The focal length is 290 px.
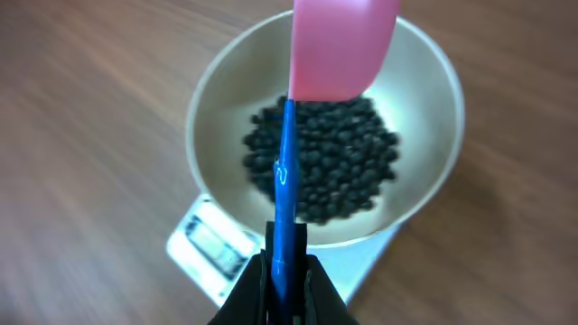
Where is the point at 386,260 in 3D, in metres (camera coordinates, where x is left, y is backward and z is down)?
(-0.082, -0.236, 0.080)

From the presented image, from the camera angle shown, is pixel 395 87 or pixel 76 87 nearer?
pixel 395 87

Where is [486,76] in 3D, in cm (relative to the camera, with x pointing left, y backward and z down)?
(-18.5, -26.8, -7.9)

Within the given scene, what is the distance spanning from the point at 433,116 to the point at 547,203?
0.129 metres

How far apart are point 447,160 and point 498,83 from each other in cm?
17.0

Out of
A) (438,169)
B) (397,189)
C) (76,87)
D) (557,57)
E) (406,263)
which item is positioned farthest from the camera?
(76,87)

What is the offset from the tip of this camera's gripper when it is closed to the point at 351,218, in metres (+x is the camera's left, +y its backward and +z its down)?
(-0.047, -0.114, 0.006)

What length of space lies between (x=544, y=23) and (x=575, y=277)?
0.742 ft

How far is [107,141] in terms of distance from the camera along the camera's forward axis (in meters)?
0.348

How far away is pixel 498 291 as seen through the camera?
213 mm

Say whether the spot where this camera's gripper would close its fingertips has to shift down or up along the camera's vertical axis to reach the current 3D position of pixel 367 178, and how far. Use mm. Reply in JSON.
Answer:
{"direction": "up", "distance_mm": 23}

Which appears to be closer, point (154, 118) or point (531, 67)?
point (531, 67)

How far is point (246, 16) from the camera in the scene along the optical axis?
0.364m

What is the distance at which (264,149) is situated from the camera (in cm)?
23.7

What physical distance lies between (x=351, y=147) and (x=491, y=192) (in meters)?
0.122

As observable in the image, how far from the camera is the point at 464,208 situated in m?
0.236

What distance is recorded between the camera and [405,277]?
0.752 ft

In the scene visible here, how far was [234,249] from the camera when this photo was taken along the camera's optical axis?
0.247m

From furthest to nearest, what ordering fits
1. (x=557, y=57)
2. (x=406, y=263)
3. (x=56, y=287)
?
1. (x=56, y=287)
2. (x=557, y=57)
3. (x=406, y=263)

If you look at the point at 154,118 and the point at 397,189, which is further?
the point at 154,118

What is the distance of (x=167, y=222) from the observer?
29.3 centimetres

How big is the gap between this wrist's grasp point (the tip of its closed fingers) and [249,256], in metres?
0.155

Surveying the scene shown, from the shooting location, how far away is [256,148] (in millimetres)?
241

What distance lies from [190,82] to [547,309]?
1.265 feet

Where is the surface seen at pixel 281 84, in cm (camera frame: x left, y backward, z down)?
(0.4, -25.3, -6.7)

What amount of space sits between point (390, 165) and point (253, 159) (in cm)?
10.6

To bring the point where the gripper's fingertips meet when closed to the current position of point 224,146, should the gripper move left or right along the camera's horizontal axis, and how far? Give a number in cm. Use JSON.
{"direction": "left", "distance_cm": 4.7}
